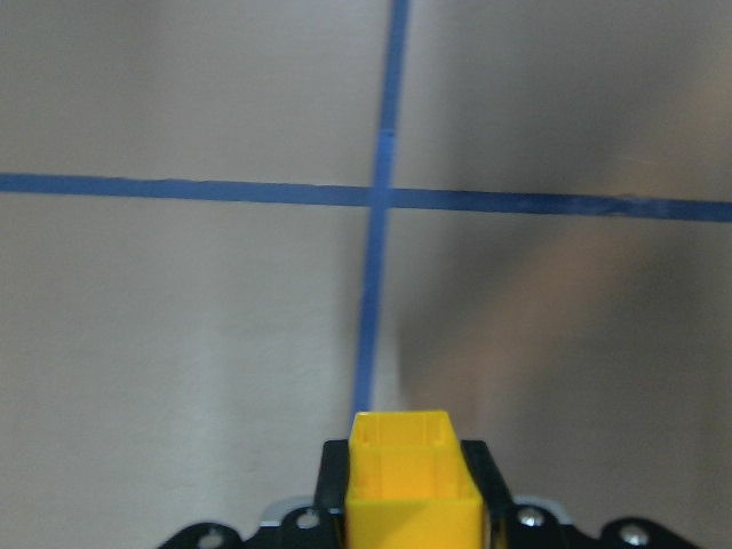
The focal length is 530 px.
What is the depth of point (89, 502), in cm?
27.6
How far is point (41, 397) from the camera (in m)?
0.277
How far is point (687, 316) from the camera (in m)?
0.266
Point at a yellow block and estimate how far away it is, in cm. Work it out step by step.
Location: (397, 483)
Opposite edges: (349, 479), (471, 479)
Apparent span = 471 - 349 = 122 px
True span ≈ 3.0 cm
Distance from the camera = focal length · true span / apparent span = 530 · 3.0 / 122 = 13.0 cm
